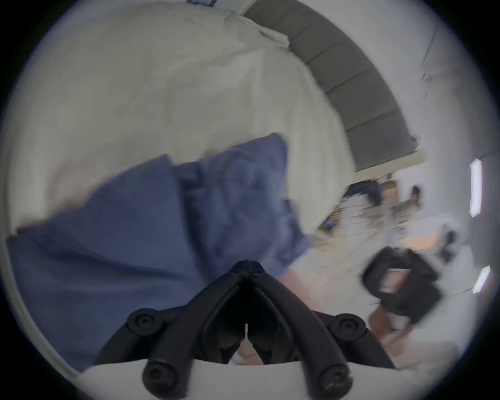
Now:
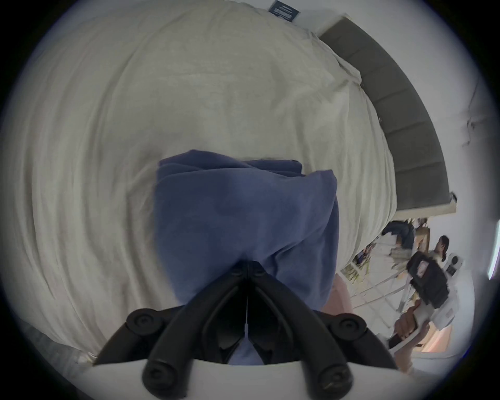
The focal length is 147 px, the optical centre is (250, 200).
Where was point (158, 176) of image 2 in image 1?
moved
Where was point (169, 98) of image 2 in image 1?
out of view
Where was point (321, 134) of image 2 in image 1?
[207, 105]
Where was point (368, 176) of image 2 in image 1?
[301, 141]
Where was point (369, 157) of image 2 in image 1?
[301, 119]
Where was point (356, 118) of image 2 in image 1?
[277, 80]
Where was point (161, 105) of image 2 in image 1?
out of view
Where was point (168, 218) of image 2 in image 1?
moved
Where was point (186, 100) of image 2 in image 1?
out of view
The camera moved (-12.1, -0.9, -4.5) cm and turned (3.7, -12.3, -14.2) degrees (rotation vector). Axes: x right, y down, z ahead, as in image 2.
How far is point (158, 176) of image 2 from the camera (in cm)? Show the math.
Same point in image 1: it moved, so can't triangulate
Depth ≈ 11.5 cm
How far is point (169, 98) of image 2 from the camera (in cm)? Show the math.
Same point in image 1: out of view, so can't triangulate
Depth ≈ 12.6 cm
